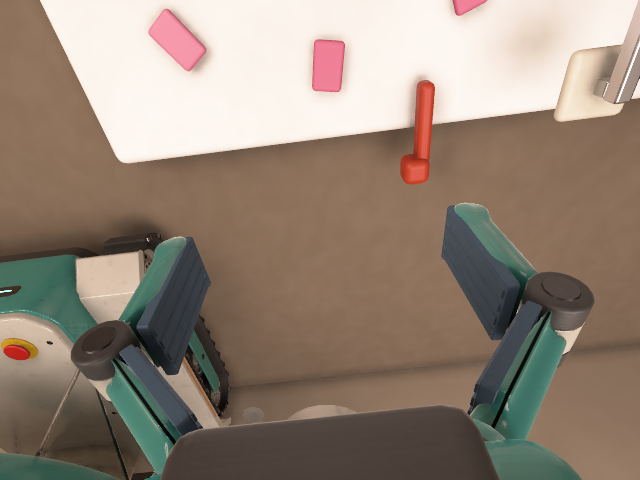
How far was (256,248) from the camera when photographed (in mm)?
691

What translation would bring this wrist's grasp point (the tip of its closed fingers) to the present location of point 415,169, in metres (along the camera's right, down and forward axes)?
(0.137, -0.103, 0.354)

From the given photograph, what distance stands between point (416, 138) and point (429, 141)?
0.019m

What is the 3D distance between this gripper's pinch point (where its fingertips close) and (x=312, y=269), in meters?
0.597

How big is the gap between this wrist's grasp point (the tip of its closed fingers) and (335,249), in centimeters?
56.6

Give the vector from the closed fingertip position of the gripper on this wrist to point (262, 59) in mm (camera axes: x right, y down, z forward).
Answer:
(-75, -235, 303)

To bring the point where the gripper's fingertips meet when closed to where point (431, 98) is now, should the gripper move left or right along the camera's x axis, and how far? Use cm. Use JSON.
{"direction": "right", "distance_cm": 14.5}

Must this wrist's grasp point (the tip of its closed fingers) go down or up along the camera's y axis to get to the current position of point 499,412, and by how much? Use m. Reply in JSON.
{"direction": "down", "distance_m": 0.034}

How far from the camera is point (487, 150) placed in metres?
0.591

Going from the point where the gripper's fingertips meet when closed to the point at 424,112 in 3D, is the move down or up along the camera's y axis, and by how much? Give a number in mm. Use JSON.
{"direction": "up", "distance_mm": 172}

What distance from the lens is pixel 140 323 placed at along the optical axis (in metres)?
0.096

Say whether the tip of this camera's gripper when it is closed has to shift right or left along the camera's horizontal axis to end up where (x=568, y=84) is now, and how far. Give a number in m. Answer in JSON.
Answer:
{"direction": "right", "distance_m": 0.253}

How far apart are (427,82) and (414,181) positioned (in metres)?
0.133

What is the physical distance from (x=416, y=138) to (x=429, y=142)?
0.019m

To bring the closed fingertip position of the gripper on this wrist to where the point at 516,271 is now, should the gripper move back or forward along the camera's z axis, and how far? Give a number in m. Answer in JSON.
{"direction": "back", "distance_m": 0.039}

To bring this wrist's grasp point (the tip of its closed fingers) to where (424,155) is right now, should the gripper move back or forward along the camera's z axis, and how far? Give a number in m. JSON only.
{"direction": "forward", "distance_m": 0.353}

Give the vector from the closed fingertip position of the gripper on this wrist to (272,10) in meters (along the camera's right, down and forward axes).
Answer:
(-0.058, -0.277, 0.273)

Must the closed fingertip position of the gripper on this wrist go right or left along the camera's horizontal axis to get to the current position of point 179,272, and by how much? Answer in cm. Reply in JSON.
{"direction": "left", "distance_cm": 4.9}

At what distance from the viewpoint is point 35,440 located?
2.185ft

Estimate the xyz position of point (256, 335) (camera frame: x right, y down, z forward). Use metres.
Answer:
(-0.158, 0.237, 0.848)
